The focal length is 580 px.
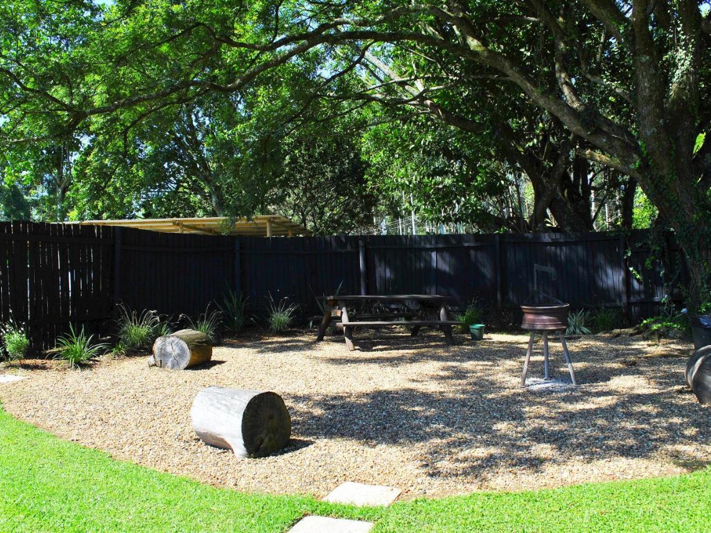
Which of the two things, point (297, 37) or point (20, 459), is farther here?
point (297, 37)

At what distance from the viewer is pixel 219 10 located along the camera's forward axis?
9.18 metres

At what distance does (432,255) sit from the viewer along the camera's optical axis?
12.0 meters

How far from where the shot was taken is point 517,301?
11645 millimetres

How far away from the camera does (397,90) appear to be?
14.4 meters

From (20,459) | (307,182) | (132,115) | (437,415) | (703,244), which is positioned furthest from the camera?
(307,182)

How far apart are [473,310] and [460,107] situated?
14.1ft

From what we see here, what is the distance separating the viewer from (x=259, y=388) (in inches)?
255

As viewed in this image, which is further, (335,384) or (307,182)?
(307,182)

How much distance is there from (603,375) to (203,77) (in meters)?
8.25

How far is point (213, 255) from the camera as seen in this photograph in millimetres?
11500

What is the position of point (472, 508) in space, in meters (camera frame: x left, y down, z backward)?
(-0.68, 1.41, -3.38)

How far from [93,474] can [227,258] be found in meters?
8.08

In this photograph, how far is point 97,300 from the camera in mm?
9070

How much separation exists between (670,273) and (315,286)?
22.7 ft

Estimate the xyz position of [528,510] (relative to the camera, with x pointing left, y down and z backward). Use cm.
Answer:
(-98, 139, -330)

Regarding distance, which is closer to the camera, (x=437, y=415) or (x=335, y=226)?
(x=437, y=415)

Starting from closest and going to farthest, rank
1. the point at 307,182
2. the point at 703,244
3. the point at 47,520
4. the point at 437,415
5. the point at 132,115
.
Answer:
the point at 47,520
the point at 437,415
the point at 703,244
the point at 132,115
the point at 307,182

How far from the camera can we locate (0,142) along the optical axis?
9.25 meters

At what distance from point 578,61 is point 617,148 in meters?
3.05

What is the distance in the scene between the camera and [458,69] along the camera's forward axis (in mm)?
11614

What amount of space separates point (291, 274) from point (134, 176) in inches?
477

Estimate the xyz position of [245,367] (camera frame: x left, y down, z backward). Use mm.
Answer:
(1436, 1323, -7618)
